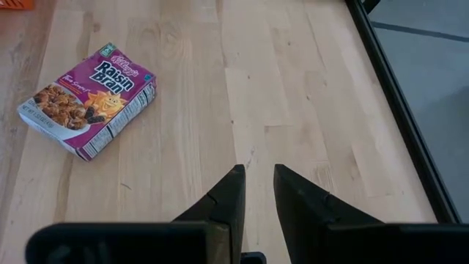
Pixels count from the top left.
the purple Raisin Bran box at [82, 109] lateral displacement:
left by 167 mm
